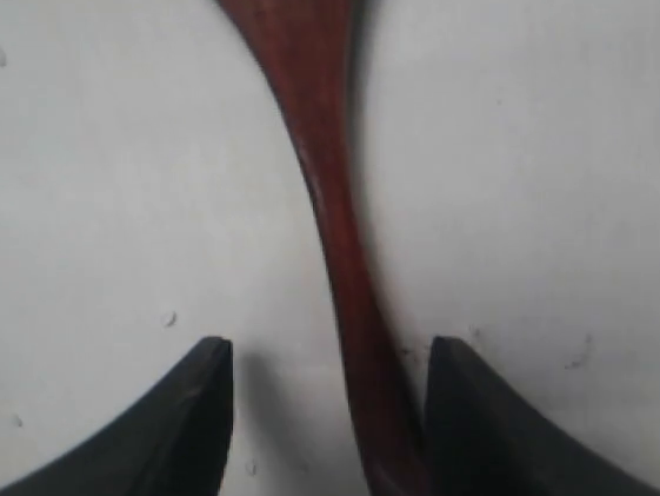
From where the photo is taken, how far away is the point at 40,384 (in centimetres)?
16.1

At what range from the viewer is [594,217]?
0.346ft

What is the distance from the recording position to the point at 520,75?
9.9 centimetres

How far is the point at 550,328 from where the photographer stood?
11.6cm

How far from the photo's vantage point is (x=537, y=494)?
0.068 m

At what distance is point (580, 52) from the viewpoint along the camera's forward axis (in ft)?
0.313

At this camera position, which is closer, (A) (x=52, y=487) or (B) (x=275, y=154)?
(A) (x=52, y=487)

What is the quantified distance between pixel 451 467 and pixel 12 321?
0.383ft

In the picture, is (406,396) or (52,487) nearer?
(52,487)

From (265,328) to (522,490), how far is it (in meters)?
0.076

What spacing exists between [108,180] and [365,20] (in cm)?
6.7

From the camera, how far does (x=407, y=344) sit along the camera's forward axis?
0.126 meters

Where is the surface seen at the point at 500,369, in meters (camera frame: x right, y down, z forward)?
(0.036, 0.025, 0.123)

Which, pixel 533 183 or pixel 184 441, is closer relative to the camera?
pixel 184 441

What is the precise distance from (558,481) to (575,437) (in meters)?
0.060

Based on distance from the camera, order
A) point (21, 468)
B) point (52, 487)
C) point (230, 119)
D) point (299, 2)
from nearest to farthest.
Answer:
point (52, 487)
point (299, 2)
point (230, 119)
point (21, 468)

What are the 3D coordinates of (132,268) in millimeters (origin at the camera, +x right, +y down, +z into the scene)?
(-46, 5, 137)

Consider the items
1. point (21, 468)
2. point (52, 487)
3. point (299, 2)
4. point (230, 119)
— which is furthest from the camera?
point (21, 468)

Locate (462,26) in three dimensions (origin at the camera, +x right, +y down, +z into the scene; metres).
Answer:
(0.023, -0.038, 0.098)

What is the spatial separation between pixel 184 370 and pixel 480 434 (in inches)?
1.93

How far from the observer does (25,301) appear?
0.492 feet

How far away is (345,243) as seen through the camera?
0.366 ft
